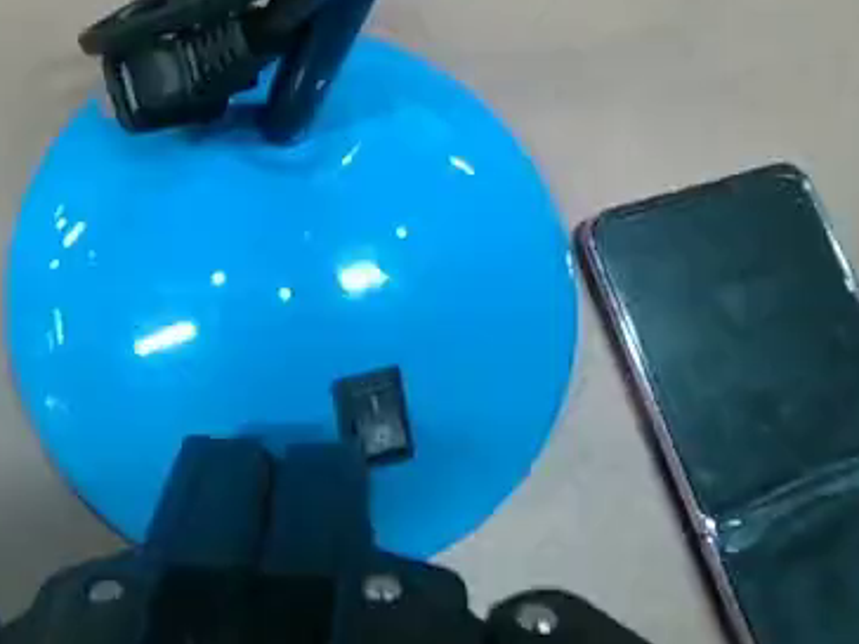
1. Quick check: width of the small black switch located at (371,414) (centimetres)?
1.5 centimetres
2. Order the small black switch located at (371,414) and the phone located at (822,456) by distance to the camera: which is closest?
the small black switch
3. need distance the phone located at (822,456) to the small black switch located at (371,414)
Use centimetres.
12.9 centimetres
